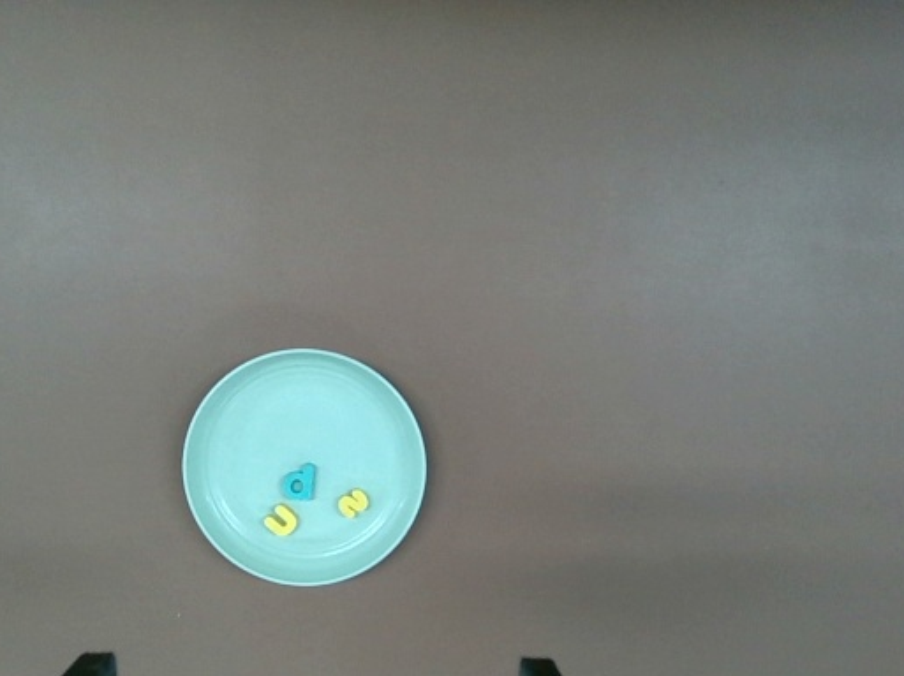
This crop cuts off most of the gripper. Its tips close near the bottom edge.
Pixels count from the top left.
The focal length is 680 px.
The blue plate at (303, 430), left or right of the fingertips, and how much (cm)? Use signs: + is right. Answer: -4.0
Give me the depth of the blue plate. (Unit: cm) Answer: 57.0
